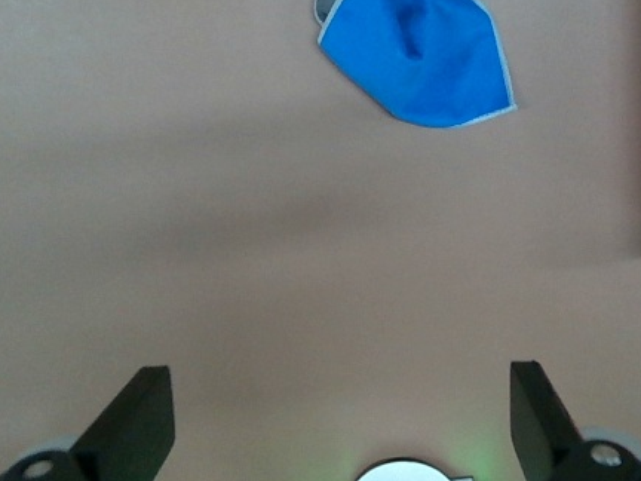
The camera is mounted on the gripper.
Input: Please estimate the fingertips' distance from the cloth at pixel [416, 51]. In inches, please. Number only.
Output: 17.0
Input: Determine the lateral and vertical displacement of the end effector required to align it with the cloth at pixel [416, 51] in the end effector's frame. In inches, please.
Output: right 1.9 and up 4.8
